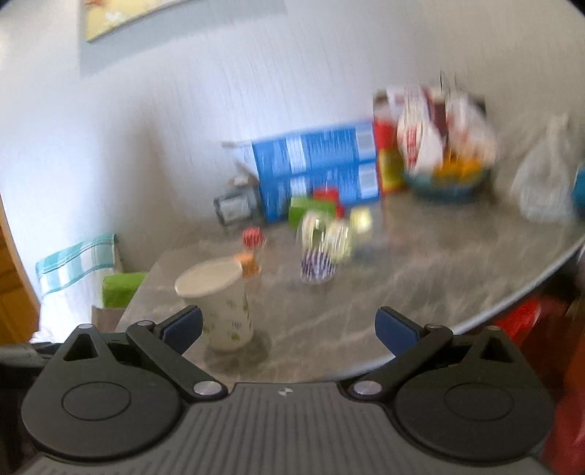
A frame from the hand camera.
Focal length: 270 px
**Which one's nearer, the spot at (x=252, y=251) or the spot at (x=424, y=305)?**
the spot at (x=424, y=305)

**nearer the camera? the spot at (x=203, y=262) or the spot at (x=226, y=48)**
the spot at (x=203, y=262)

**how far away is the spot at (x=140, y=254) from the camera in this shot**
35.7 in

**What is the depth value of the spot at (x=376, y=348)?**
8.9 in

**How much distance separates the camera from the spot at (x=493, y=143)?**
17.6 in

